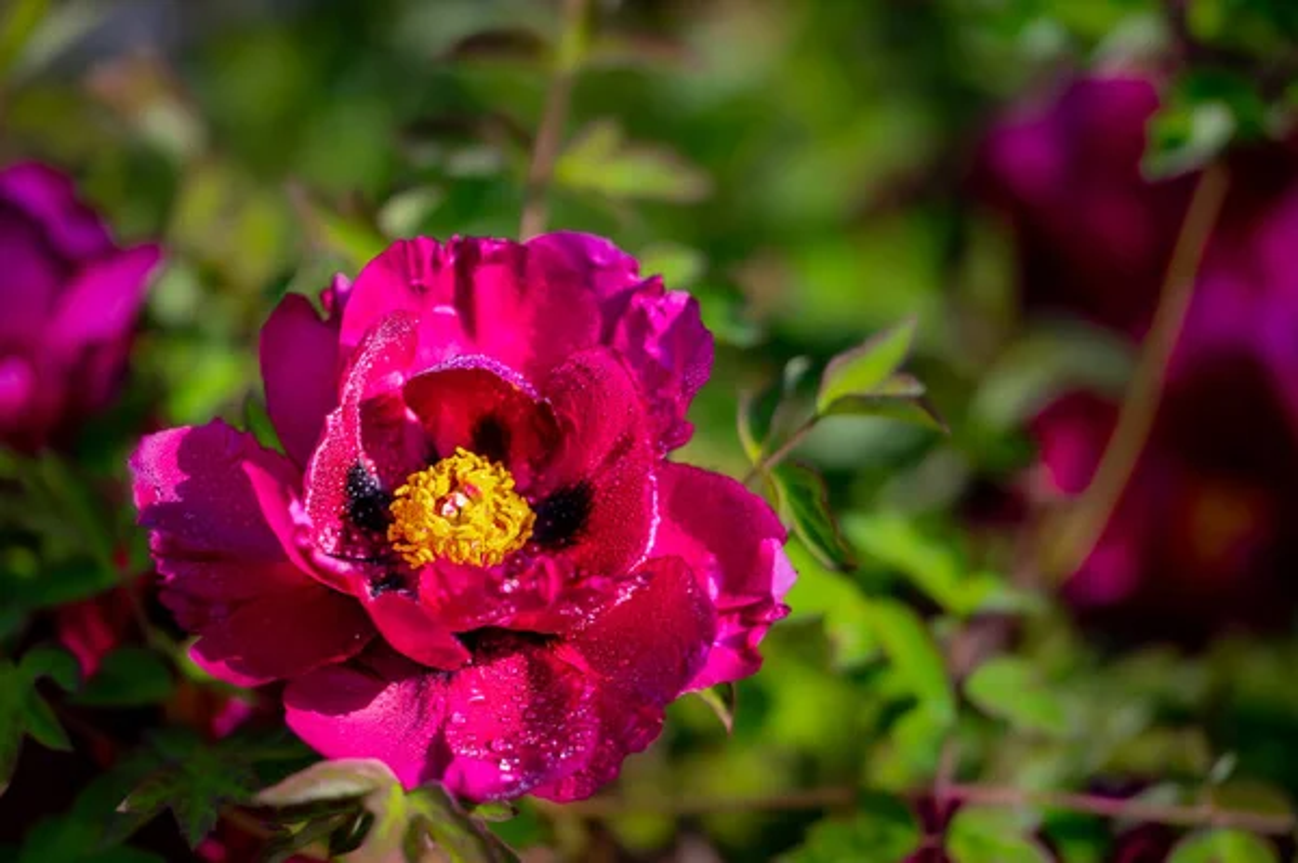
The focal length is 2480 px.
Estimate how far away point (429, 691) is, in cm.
55.4
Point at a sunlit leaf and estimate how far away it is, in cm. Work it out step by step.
Location: (628, 167)
Edges: (563, 154), (710, 187)
Span in pixels = sqrt((710 - 563)^2 + (187 - 154)^2) = 151 px
True span: about 4.2 cm
Distance = focal length * true span / span in pixels = 2480 * 4.2 / 151 = 69.0 cm
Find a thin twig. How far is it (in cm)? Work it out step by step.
Location: (1141, 386)
Edges: (1063, 576), (1223, 169)
Span in pixels = sqrt((1223 - 1063)^2 + (576 - 169)^2) = 437 px
True span: about 14.3 cm
Distance = focal length * true span / span in pixels = 2480 * 14.3 / 437 = 81.2 cm
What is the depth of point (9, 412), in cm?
67.5
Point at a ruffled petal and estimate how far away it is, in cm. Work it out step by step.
Location: (451, 717)
Edges: (286, 710), (595, 725)
Span in pixels = sqrt((595 - 286)^2 + (725 - 710)^2) = 309 px
True span: about 6.8 cm
Distance = focal length * true span / span in pixels = 2480 * 6.8 / 309 = 54.6 cm
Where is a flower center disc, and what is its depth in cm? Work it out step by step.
Location: (459, 513)
Edges: (392, 520), (531, 509)
Span in pixels = sqrt((531 - 392)^2 + (520 - 509)^2) = 139 px
True span: about 3.3 cm
Distance = focal length * true span / span in pixels = 2480 * 3.3 / 139 = 58.9 cm
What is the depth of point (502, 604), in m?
0.543
